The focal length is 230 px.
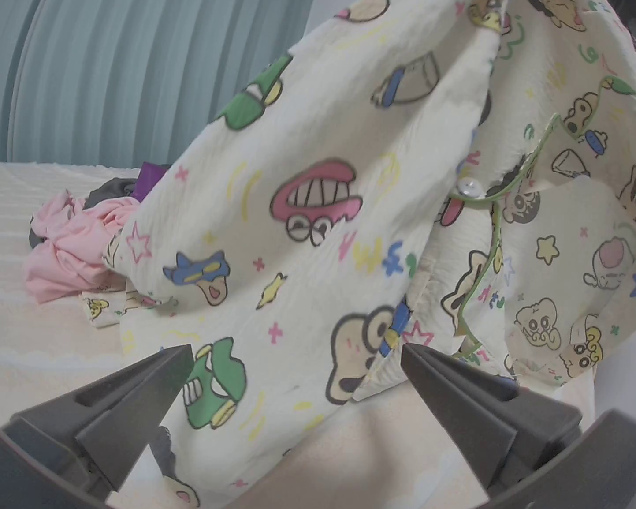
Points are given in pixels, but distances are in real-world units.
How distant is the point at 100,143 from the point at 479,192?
1.572 metres

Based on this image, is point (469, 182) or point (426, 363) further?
point (469, 182)

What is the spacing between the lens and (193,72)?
0.959 metres

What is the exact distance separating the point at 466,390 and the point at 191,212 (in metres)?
0.140

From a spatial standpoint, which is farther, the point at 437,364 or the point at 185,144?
the point at 185,144

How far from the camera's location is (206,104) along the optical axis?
1.094 m

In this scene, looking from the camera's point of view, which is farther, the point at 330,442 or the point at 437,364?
the point at 330,442

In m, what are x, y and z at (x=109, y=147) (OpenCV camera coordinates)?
(-1.149, -0.581, 0.867)

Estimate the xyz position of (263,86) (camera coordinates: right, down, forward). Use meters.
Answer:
(-0.024, -0.079, 0.088)

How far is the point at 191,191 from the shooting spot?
0.109m

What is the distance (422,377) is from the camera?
0.080m

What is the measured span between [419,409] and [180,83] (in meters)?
1.604

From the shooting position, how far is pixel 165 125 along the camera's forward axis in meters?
1.010

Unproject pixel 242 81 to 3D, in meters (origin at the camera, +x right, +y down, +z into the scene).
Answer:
(-0.465, -1.109, 1.172)

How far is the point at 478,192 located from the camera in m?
0.127

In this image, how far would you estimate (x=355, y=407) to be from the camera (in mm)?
154

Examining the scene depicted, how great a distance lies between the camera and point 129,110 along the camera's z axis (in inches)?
33.53

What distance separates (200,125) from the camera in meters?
1.132

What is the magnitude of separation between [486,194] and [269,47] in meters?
1.734

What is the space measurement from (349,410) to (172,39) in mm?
1678

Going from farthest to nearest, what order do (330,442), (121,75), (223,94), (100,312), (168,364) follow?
(223,94)
(121,75)
(100,312)
(330,442)
(168,364)

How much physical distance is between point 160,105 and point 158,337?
142.3 centimetres

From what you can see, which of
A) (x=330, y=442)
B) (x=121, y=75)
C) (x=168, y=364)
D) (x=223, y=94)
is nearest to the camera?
(x=168, y=364)
